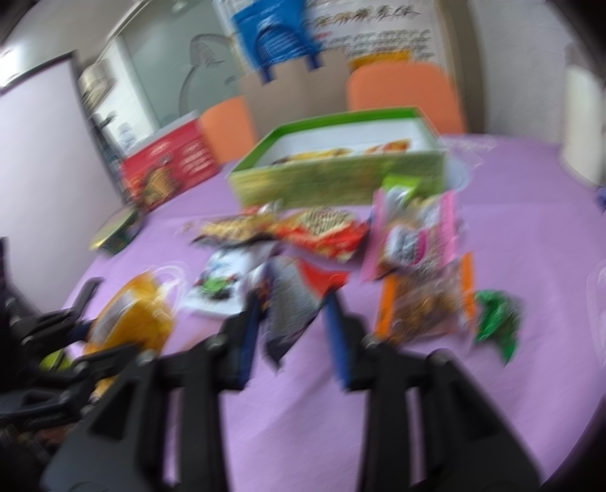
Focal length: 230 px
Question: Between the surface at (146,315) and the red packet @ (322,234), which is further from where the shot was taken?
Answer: Given the red packet @ (322,234) and the surface at (146,315), the farther one from the lens is the red packet @ (322,234).

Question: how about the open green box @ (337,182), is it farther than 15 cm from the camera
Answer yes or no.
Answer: yes

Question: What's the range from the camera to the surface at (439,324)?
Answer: The surface at (439,324) is at a depth of 12.3 cm.

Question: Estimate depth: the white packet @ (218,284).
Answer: The distance from the camera to the white packet @ (218,284) is 20.7 cm.

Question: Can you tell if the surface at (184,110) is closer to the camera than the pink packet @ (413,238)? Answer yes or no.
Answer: no

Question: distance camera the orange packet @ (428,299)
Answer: Along the camera's viewing axis, the orange packet @ (428,299) is 12.5 cm out.

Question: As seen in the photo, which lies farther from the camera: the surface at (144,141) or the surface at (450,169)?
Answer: Looking at the surface at (144,141) and the surface at (450,169), the one further back is the surface at (144,141).

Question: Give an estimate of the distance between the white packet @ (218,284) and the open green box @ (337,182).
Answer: In the real scene, the white packet @ (218,284) and the open green box @ (337,182) are separated by 17.3 cm, point to point.

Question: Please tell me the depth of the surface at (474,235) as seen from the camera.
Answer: Looking through the camera, the surface at (474,235) is about 18.6 cm away.

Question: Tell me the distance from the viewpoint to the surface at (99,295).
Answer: The surface at (99,295) has a depth from the camera of 32.0 cm.

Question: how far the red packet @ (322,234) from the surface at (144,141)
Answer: The actual distance between the red packet @ (322,234) and the surface at (144,141) is close to 57.2 cm.

